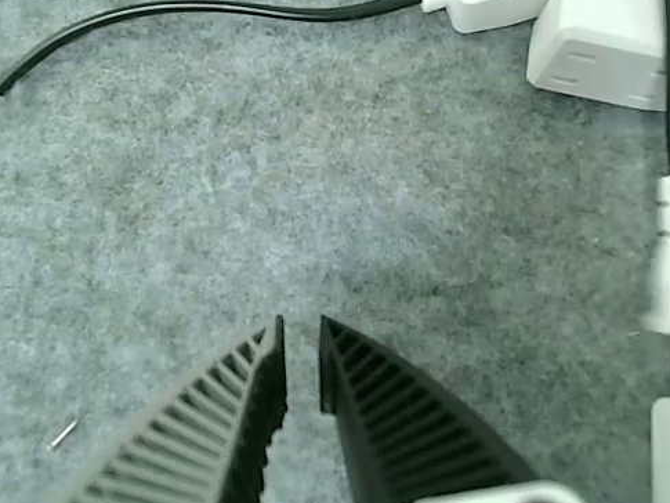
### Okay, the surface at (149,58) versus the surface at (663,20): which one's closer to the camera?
the surface at (663,20)

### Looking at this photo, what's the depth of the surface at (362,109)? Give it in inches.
7.1 in

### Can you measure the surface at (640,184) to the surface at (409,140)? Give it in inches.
2.6 in

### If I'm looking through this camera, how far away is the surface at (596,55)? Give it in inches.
6.2 in

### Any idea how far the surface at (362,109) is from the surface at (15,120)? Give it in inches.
4.0 in

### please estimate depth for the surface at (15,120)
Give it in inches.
7.2 in

